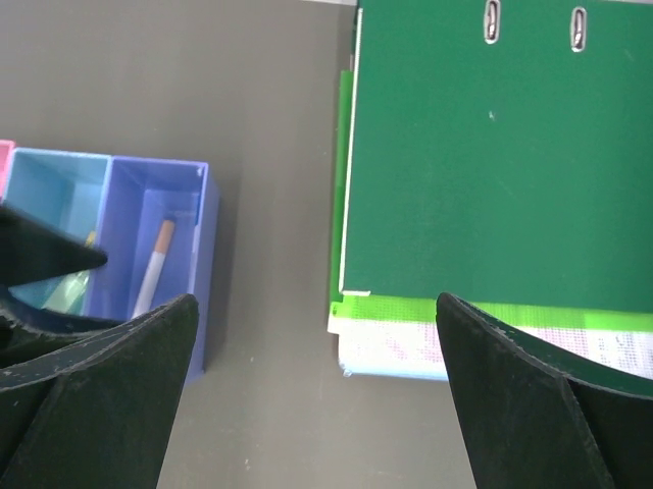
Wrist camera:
Q: If you want to line up with the pink bin at pixel [5, 145], is it a left or a right move?
A. left
B. right
A: A. left
Q: How much further along its pointing direction must the tool tip go to reach the level of the blue bin at pixel [55, 187]?
A. 31.0 centimeters
B. 18.6 centimeters
C. 51.6 centimeters
D. 11.2 centimeters
A: B. 18.6 centimeters
Q: The blue bin at pixel [55, 187], left of the hand or right of it?
A. left
B. right
A: A. left
Q: Still short of the pink bin at pixel [5, 145] after the jaws advance 40 centimeters straight ahead?
A. Yes
B. No
A: B. No
